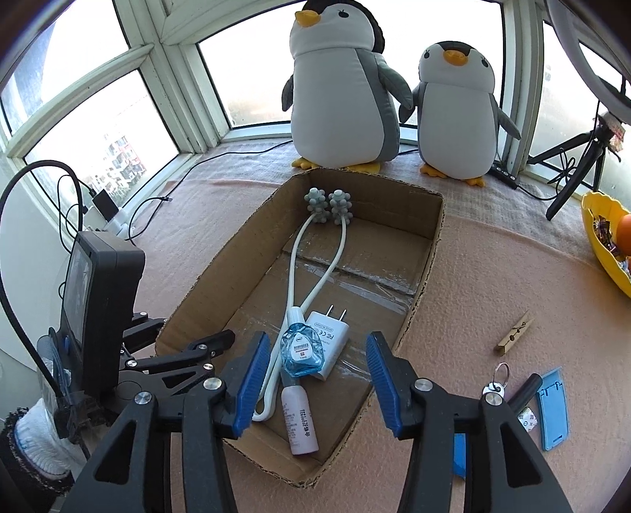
How far does the camera sit from point column 402, row 213 in cm? Round it.
=> About 25 centimeters from the camera.
Who's closer to the camera, point column 507, row 179 or point column 275, row 445?
=> It's point column 275, row 445.
Estimate, in the real 3D scene, the distance from point column 499, row 315 to point column 520, row 335. [cm] Round it.
=> Best guess: 3 centimeters.
Point column 473, row 303 — depth in cm? Round it.
=> 20 centimeters, roughly.
depth from camera for point column 520, row 335
[cm] Round it.
=> Around 16 centimeters.
